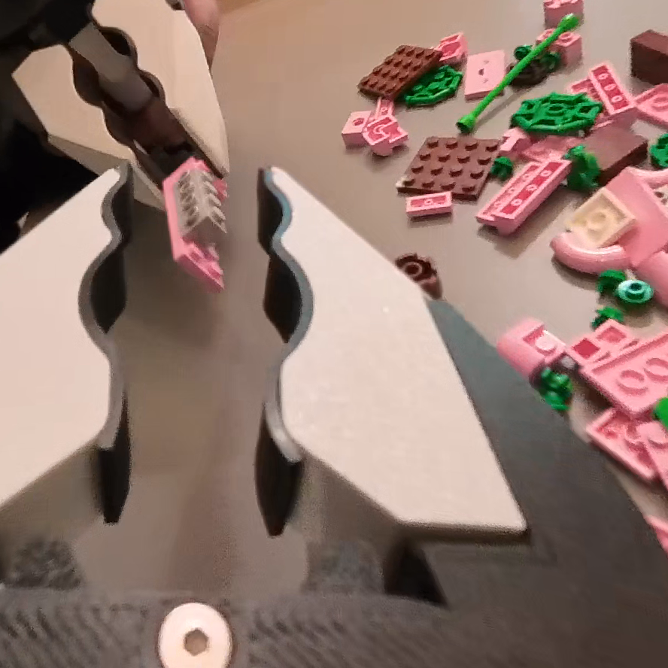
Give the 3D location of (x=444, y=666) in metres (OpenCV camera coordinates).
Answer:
(0.007, 0.026, 0.058)

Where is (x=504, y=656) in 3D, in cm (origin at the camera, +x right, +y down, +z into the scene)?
(1.2, 2.5, 5.9)

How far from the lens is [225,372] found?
22.2 cm

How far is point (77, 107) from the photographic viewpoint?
193mm

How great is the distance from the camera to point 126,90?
0.24m

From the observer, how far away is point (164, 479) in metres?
0.20

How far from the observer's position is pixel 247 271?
252mm

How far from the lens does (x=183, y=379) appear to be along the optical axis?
0.741 ft

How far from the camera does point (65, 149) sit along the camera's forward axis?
195 millimetres

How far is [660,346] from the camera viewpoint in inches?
7.34

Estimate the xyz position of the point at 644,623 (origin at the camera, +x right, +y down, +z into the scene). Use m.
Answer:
(0.026, 0.025, 0.068)

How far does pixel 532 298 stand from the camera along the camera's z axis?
20.8 centimetres
